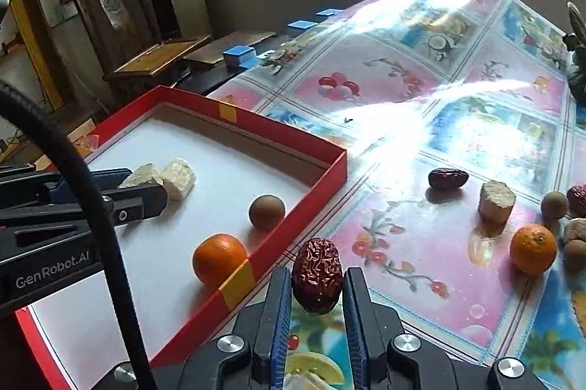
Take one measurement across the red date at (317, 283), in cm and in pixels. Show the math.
Actual span ≈ 3.0 cm
Opposite edges: (317, 237), (317, 314)
Span in the image = 314 − 237 = 77 px
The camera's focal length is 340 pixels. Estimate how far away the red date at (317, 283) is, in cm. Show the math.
Distance = focal length × actual span ÷ span in the image = 340 × 3.0 ÷ 77 = 13.2 cm
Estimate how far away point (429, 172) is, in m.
0.271
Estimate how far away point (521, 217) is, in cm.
22.5
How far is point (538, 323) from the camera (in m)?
0.166
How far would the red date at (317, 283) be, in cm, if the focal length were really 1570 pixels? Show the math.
Distance = focal length × actual span ÷ span in the image = 1570 × 3.0 ÷ 77 = 61.2 cm
